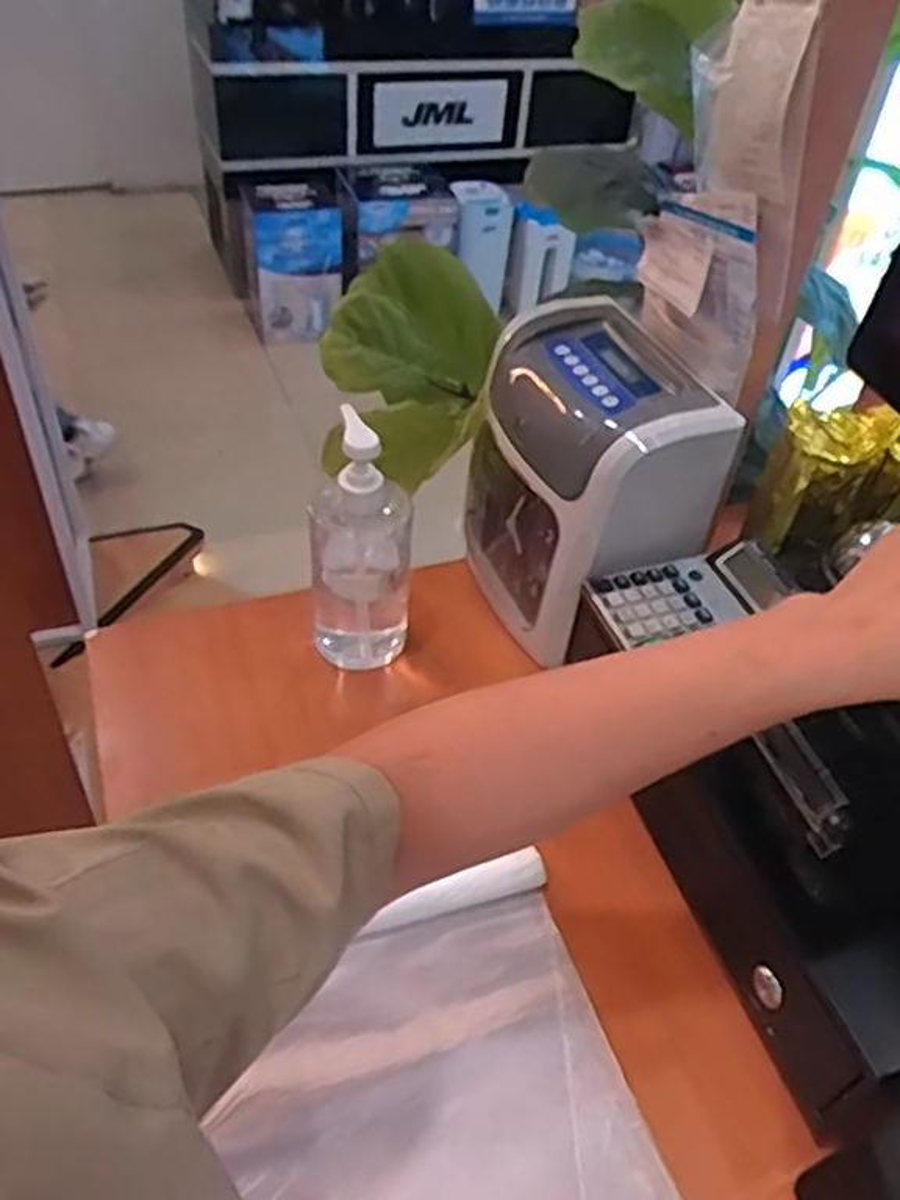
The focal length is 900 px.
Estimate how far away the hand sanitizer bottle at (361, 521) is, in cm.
63.9
